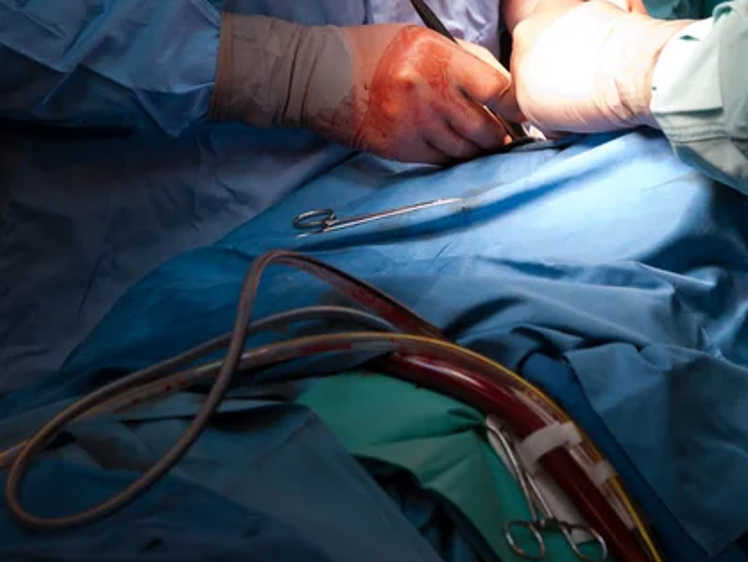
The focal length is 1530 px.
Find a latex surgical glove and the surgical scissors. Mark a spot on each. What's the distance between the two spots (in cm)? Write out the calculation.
Latex surgical glove: pixel (362, 86), depth ≈ 108.9 cm
Surgical scissors: pixel (335, 224), depth ≈ 102.3 cm
Difference in the image plane ≈ 9.7 cm
Depth difference = 108.9 - 102.3 = 6.6 cm
Total distance = √(difference in the image plane² + depth difference²) = √(9.7² + 6.6²) = 11.7 cm
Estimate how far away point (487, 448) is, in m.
0.775
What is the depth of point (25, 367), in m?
0.984
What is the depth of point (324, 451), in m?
0.733
